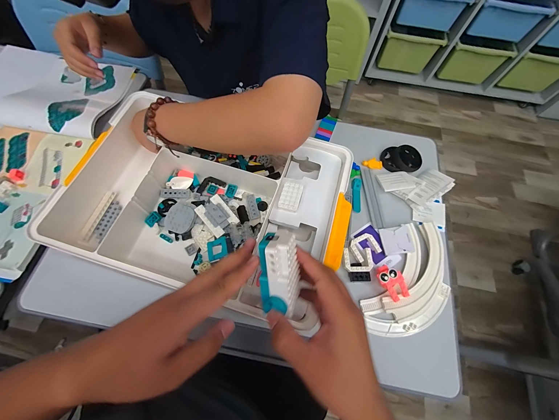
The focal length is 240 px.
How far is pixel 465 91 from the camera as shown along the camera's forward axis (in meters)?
1.329

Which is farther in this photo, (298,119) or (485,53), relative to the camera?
(485,53)

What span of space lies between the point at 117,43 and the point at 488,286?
1.478m

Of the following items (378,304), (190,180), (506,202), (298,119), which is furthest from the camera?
(506,202)

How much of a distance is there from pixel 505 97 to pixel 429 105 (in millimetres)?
406

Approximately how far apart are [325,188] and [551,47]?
5.038 feet

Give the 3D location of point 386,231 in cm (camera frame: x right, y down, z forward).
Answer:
(19.5, 3.9, 42.9)

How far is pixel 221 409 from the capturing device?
35.2 centimetres

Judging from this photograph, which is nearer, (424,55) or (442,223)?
(442,223)

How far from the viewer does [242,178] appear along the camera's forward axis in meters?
0.442

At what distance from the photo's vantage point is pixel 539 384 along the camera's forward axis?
67.4cm

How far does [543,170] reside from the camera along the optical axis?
47.52 inches

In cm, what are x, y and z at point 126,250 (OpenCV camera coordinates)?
(-24.8, 6.5, 38.3)

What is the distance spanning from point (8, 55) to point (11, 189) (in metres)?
0.396

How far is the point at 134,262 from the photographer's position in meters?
0.387

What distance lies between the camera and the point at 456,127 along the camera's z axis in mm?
1314

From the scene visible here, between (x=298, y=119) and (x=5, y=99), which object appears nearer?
(x=298, y=119)

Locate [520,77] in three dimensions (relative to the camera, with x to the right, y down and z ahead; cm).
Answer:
(123.6, -67.9, 121.2)

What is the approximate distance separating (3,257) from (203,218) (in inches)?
12.77

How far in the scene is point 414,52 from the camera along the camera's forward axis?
1.225 m

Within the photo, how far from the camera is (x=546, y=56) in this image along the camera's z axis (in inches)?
44.11

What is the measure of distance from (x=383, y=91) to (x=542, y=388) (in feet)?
4.682

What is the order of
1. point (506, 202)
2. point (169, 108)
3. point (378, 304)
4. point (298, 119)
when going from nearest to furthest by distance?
point (298, 119), point (169, 108), point (378, 304), point (506, 202)
